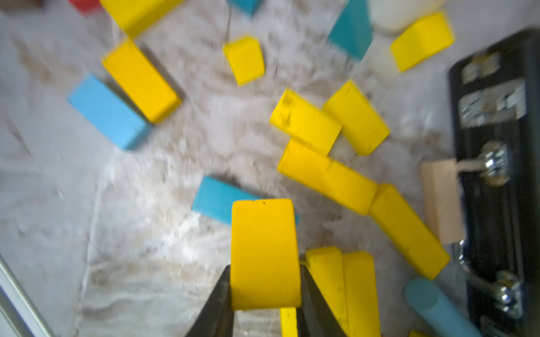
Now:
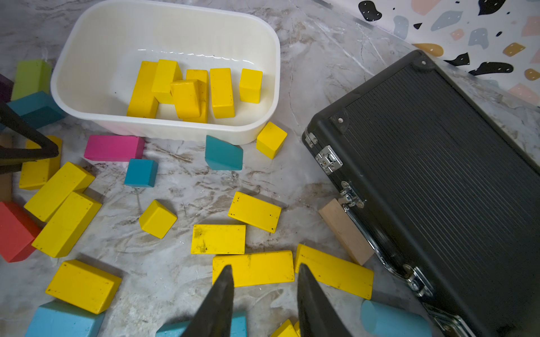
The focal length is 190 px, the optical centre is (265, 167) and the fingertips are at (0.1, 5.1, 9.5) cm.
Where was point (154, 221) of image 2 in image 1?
[242, 58]
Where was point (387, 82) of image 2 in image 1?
out of view
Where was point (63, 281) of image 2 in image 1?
[125, 61]
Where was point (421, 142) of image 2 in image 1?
out of view
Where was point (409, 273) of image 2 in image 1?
[502, 283]
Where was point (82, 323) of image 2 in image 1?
[131, 119]
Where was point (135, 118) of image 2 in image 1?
out of view
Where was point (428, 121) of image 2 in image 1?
out of view
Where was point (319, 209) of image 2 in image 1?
[423, 162]
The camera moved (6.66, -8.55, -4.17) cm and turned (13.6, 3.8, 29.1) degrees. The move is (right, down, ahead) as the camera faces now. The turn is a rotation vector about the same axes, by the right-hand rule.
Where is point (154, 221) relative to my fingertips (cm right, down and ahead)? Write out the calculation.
Same point in image 1: (242, 58)
Lens distortion: small, but non-square pixels can throw off triangulation
Depth by eye ~ 21.6 cm
Right of the camera ~ -12.7 cm
Down from the camera ~ 5.8 cm
Offset = (right, down, depth) - fingertips = (-12.7, 5.8, 21.6) - (0.1, 5.1, 9.5) = (-12.8, 0.7, 12.1) cm
Between the fingers? no
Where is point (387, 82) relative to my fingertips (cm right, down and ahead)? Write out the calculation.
Same point in image 1: out of view, so can't triangulate
Depth by eye ~ 24.5 cm
Right of the camera ~ 15.8 cm
Down from the camera ~ -10.3 cm
Offset = (right, down, depth) - fingertips = (15.8, -10.3, 24.5) - (0.1, 5.1, 9.5) = (15.7, -15.4, 15.0) cm
Between the fingers? no
